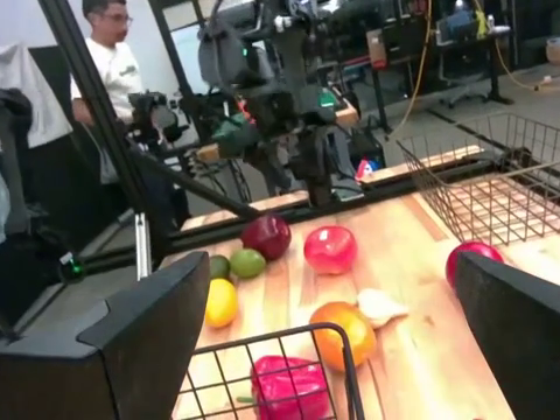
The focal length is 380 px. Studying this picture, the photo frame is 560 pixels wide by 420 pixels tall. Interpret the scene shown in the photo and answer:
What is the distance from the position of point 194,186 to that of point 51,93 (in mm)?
3191

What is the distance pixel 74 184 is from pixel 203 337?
3352 millimetres

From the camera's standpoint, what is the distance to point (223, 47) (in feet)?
1.482

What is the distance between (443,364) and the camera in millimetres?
377

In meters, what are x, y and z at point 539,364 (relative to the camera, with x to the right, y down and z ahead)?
(0.052, 0.031, 0.072)

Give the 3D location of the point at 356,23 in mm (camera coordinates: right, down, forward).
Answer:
(838, -2034, 4053)

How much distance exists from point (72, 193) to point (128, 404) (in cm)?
375.8

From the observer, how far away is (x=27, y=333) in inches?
95.81

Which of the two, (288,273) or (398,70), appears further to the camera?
(398,70)

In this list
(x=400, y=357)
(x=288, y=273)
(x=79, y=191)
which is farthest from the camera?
(x=79, y=191)

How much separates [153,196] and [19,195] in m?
0.238

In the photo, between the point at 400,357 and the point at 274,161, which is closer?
the point at 400,357

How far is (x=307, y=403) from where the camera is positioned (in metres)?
0.342

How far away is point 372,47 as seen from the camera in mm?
3663

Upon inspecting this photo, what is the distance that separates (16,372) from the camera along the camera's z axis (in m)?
0.045

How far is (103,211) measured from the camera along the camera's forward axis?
3.688m

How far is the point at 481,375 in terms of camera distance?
1.160 ft
